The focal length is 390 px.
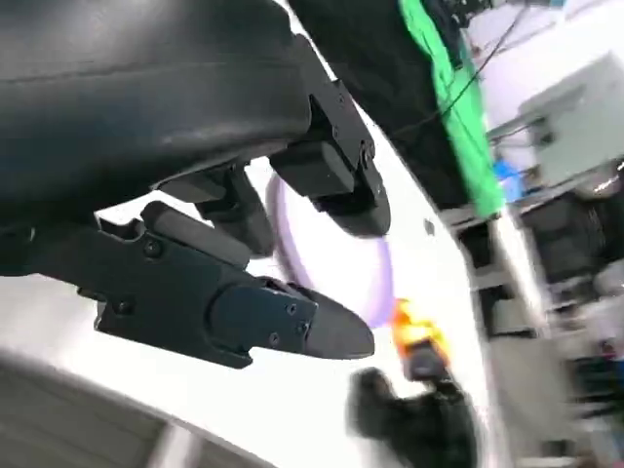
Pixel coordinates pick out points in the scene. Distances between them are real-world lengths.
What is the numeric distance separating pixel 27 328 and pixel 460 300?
0.756 meters

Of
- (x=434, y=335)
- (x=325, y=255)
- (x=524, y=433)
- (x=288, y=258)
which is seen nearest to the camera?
(x=288, y=258)

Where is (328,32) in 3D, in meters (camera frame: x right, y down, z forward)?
(0.023, -0.423, 0.792)

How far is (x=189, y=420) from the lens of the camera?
0.216 meters

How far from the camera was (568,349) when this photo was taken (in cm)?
440.1

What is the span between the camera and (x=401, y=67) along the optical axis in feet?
2.711

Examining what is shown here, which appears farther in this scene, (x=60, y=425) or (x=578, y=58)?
(x=578, y=58)

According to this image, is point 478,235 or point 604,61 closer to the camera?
point 604,61

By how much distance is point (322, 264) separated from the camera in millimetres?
384

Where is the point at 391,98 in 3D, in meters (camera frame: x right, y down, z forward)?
(0.170, -0.314, 0.876)

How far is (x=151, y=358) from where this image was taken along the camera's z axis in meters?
0.209

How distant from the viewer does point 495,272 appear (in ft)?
4.288

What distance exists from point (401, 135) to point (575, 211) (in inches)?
54.37

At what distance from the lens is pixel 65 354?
176 mm

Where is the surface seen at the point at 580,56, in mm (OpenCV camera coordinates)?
(1325, -907, 1908)

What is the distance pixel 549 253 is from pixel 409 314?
1823mm

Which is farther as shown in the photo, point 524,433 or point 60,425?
point 524,433

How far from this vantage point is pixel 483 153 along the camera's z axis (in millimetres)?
1034

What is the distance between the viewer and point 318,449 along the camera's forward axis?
0.977 feet

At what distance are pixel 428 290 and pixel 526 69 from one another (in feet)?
6.270

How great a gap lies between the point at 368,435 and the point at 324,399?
72 mm

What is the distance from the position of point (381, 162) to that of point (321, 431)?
0.456 meters

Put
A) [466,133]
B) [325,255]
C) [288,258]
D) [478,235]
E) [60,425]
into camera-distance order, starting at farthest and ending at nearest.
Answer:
[478,235], [466,133], [60,425], [325,255], [288,258]
